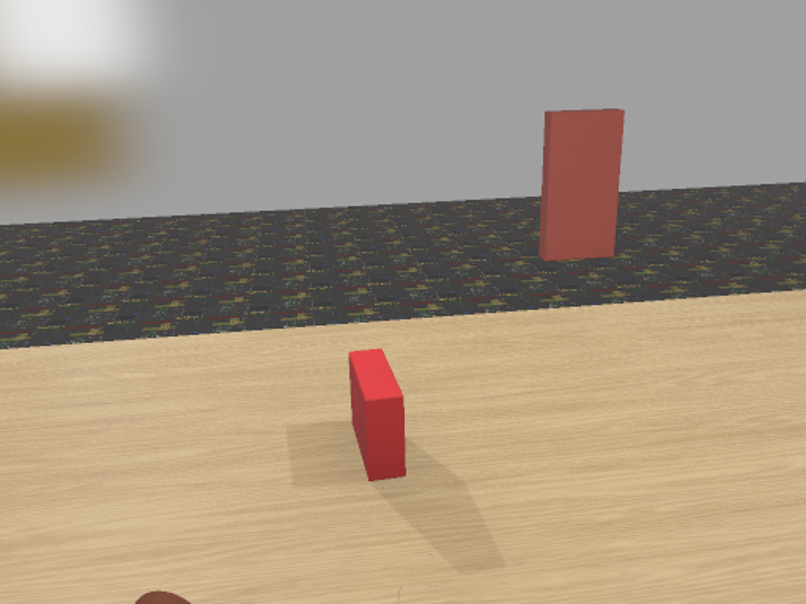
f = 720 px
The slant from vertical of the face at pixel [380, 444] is 0°.
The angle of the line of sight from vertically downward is 70°.
